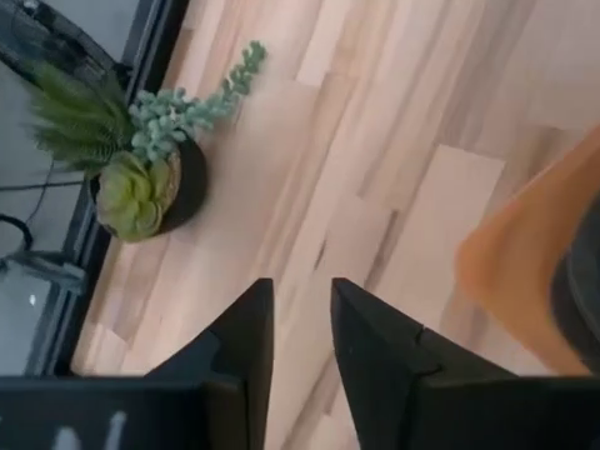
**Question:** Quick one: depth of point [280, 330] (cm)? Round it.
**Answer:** Close to 31cm.

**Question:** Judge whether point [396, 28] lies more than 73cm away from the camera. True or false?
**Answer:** False.

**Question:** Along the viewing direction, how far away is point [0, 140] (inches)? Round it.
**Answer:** 75in or so.

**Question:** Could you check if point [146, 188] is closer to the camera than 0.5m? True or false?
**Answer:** True.

